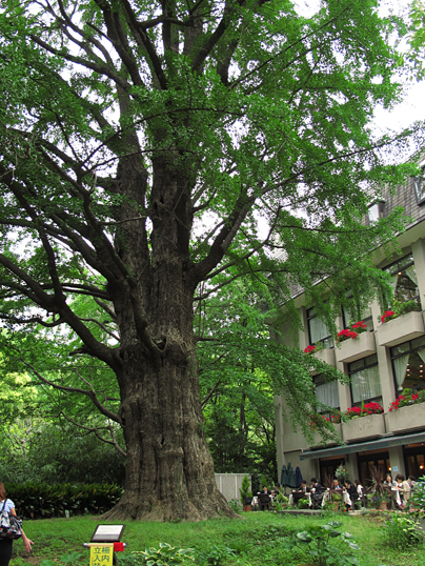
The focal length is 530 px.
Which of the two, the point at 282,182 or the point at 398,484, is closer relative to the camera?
the point at 282,182

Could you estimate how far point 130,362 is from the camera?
1070cm

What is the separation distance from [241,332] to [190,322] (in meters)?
5.04

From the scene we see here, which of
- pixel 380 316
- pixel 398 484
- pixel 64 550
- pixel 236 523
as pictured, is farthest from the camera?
pixel 380 316

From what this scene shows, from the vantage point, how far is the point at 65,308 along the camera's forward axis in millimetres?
10313

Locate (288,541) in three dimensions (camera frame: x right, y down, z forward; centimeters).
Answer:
(93, 314, 646)

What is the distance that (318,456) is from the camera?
2572 centimetres

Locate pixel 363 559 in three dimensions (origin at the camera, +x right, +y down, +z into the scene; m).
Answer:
(1.85, 3.38, 6.51)

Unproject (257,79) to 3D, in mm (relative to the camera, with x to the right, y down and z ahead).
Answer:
(919, -4188, 10742)

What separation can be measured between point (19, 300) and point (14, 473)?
965 centimetres

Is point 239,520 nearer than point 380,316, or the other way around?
point 239,520

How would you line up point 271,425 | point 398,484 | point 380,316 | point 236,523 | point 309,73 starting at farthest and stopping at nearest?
point 271,425
point 380,316
point 398,484
point 309,73
point 236,523

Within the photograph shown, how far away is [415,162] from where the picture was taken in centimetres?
1034

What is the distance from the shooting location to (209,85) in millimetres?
8234

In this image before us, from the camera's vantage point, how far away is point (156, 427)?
32.7 feet

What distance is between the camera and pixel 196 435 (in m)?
10.2

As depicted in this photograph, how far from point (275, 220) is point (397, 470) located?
15.1 m

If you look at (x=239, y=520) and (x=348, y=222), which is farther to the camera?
(x=348, y=222)

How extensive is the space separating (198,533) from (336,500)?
10835 mm

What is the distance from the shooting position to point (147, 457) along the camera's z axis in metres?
9.83

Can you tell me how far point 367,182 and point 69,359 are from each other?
36.1 ft

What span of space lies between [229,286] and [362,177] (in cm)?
1332

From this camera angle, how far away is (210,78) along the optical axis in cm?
801
